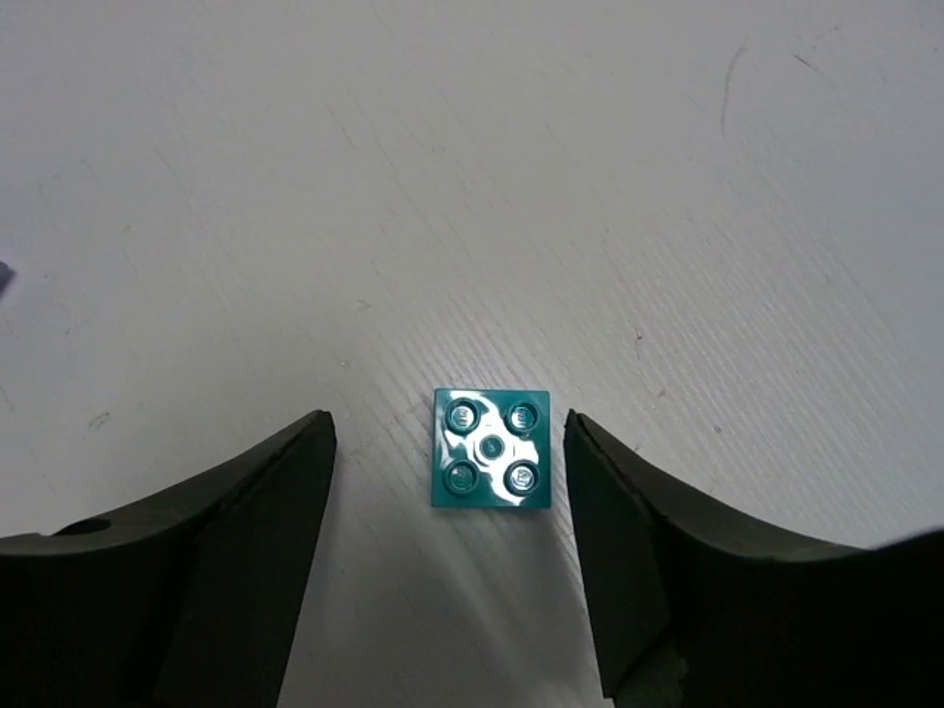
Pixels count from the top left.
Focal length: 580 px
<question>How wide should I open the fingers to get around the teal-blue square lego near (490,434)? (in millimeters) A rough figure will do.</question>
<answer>That'd be about 30mm.</answer>
